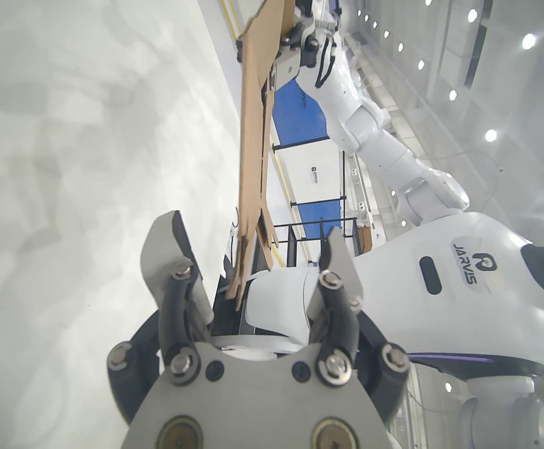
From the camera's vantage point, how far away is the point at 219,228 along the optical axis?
464 millimetres

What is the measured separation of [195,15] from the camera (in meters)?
0.410

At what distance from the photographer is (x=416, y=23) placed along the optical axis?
386.1 centimetres

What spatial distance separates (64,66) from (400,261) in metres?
0.559

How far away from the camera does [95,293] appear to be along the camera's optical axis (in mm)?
197

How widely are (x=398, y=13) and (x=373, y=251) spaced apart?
693.3 centimetres

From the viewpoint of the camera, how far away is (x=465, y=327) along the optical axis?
0.930ft

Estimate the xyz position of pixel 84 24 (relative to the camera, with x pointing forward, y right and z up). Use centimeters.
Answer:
(19.2, -19.1, 22.2)

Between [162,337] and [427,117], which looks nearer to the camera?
[162,337]

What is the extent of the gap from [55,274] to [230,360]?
19.8cm

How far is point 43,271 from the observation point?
157mm

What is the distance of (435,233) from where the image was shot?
0.370 m

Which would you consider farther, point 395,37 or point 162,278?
point 395,37

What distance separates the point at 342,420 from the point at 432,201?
563mm

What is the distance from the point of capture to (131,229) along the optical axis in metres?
0.245

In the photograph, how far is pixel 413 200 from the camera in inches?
18.67

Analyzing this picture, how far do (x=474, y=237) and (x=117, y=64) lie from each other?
58.9cm

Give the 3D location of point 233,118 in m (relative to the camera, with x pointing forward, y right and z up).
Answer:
(0.594, -0.077, 0.322)

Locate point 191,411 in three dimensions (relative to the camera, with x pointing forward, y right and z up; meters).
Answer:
(0.049, -0.017, -0.047)

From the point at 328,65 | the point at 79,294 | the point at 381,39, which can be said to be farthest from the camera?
the point at 381,39

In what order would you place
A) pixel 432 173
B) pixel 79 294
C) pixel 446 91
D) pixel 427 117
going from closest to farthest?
pixel 79 294 → pixel 432 173 → pixel 446 91 → pixel 427 117

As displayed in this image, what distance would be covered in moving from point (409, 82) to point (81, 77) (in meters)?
6.739

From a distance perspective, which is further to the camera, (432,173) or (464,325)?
(432,173)
